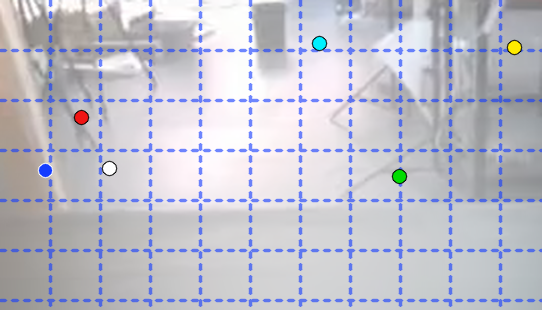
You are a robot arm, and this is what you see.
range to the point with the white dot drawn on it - 3.37 m
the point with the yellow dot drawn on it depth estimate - 4.36 m
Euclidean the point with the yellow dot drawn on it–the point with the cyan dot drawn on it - 1.98 m
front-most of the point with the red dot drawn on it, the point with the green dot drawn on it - the point with the green dot drawn on it
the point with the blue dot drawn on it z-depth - 1.23 m
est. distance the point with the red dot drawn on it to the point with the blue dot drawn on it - 3.10 m
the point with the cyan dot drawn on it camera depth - 5.91 m
